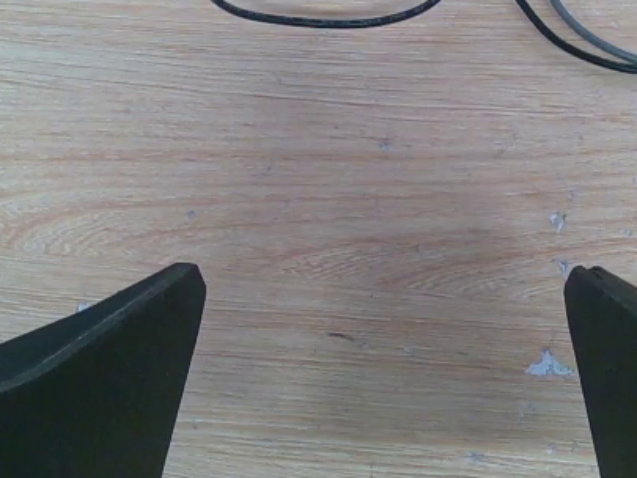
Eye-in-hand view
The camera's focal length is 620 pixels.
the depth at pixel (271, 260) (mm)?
196mm.
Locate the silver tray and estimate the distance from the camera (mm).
I can't spot any silver tray.
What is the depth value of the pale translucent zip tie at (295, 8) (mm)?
This image doesn't seem to have a pale translucent zip tie in it.
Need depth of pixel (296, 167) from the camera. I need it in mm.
202mm.
